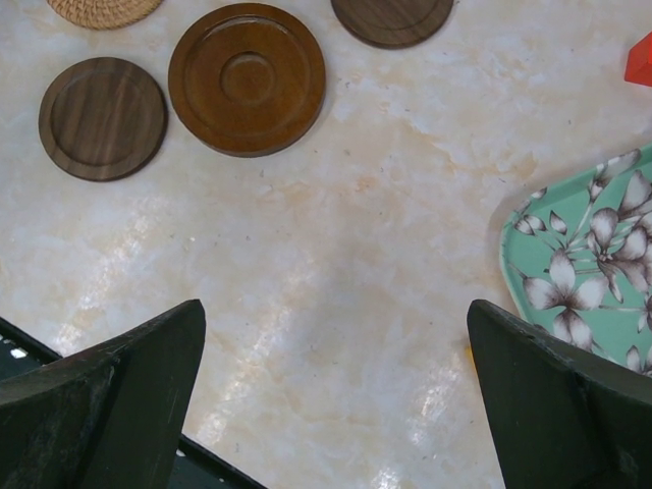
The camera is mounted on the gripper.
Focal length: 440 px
With respect to the fingers, the brown coaster at pixel x=247, y=75 is located on the left.
To be in line with the teal tray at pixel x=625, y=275, the fingertips should slide 19.3 cm to the right.
Along the gripper's pointing direction, the teal tray lies ahead of the fingertips by 9.6 cm.
